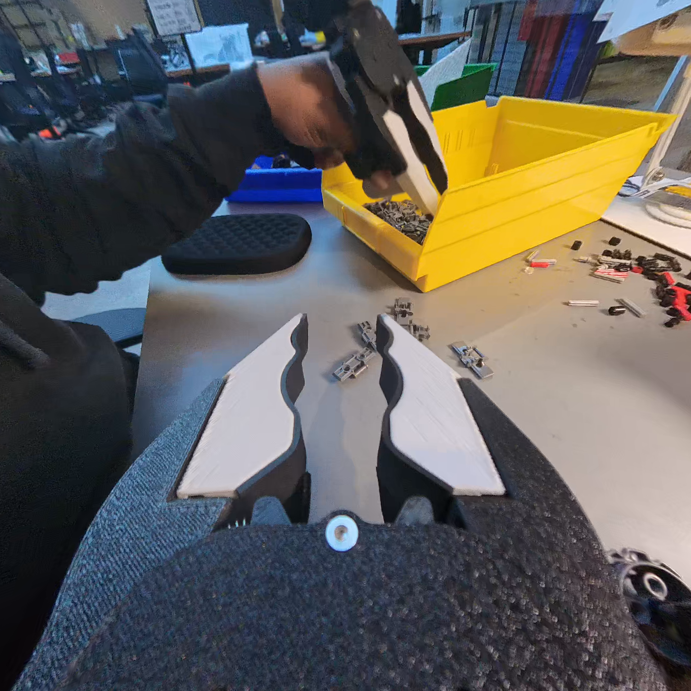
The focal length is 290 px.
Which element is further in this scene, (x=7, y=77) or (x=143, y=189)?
(x=7, y=77)

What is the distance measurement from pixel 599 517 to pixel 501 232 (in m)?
0.234

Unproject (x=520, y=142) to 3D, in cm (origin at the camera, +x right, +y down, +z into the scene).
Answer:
(24.3, -28.3, 40.4)

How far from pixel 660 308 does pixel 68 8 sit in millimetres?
6998

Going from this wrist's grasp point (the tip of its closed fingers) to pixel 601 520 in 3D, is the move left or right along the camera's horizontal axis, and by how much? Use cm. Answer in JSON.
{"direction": "right", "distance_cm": 13.5}

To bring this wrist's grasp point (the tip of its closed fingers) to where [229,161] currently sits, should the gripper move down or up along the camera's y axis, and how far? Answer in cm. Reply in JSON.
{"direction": "up", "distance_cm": 14.4}

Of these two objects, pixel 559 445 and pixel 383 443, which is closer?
pixel 383 443

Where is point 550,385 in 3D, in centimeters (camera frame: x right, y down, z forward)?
(14.8, 2.9, 20.9)

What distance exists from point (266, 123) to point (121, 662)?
309 mm

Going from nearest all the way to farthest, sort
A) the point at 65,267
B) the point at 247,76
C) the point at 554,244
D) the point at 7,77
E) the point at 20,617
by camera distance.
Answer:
1. the point at 20,617
2. the point at 247,76
3. the point at 65,267
4. the point at 554,244
5. the point at 7,77

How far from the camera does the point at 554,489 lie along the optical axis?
2.47 inches

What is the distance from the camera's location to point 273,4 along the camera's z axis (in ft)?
14.598

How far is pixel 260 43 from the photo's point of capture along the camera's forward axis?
4.871m

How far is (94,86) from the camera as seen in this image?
4109 mm

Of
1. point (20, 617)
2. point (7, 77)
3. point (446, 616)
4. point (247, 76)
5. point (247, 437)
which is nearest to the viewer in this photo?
point (446, 616)

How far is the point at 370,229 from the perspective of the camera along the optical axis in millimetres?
298

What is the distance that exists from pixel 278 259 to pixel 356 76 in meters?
0.180

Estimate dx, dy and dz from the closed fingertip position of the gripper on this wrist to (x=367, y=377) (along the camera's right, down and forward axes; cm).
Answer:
(1.7, 4.0, 7.6)

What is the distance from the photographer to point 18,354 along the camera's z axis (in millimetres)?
165

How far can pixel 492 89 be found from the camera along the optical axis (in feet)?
13.575

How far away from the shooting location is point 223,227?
0.387 meters

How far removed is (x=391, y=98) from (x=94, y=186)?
0.249 metres

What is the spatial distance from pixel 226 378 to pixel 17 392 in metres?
0.153

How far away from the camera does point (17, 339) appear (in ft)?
0.546

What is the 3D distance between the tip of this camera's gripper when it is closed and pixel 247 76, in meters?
0.225

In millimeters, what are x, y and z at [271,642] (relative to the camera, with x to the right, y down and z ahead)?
(-10, 41, 40)
